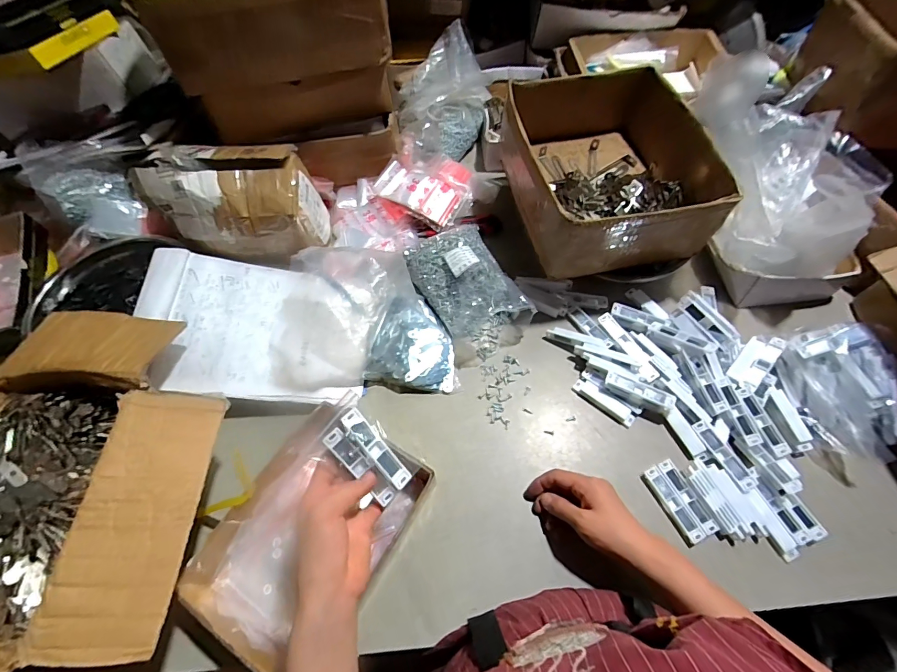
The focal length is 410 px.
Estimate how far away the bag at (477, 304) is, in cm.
65.2
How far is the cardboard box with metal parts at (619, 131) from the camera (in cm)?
64.2
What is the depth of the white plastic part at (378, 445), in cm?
41.8
